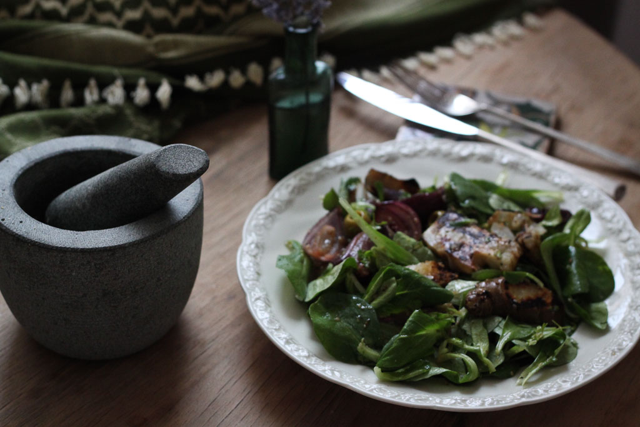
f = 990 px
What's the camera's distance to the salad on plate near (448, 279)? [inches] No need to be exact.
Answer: Maybe 22 inches.
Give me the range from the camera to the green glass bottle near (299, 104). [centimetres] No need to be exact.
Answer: I'd estimate 68 centimetres.
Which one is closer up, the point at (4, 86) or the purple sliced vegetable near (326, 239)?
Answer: The purple sliced vegetable near (326, 239) sits closer.
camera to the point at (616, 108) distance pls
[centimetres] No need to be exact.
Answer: Roughly 80 centimetres.
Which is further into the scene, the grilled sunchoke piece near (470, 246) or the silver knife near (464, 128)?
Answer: The silver knife.
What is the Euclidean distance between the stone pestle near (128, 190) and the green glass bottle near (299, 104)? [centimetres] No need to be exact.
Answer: About 20 centimetres.
